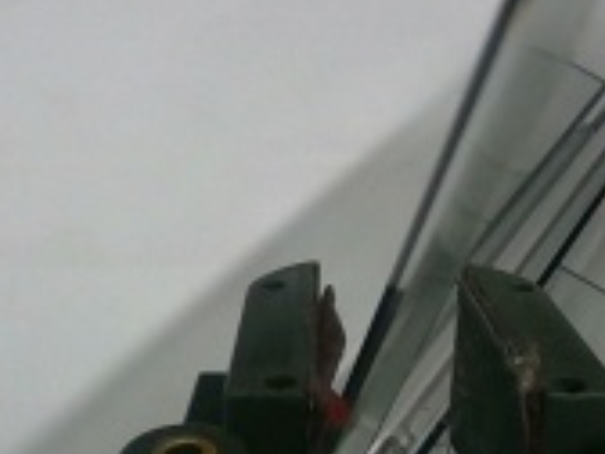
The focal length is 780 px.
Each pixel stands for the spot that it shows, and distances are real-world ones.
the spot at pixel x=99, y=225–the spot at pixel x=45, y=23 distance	4.2 inches
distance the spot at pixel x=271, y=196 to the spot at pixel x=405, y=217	1.7 inches
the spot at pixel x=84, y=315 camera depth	8.1 inches
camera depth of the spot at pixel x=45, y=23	11.7 inches
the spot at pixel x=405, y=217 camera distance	9.9 inches
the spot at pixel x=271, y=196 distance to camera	9.8 inches
